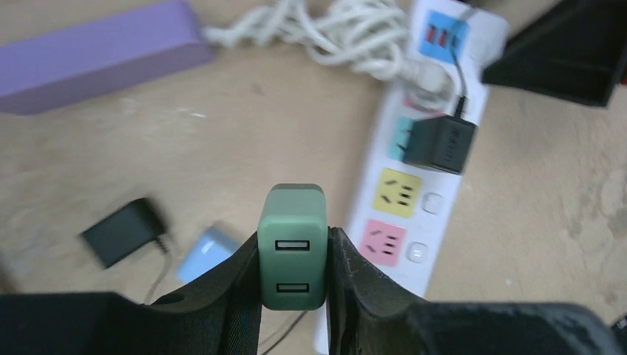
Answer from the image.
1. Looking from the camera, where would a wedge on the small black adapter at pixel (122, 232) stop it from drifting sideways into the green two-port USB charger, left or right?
right
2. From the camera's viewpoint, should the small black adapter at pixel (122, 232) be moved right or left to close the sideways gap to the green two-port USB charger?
right
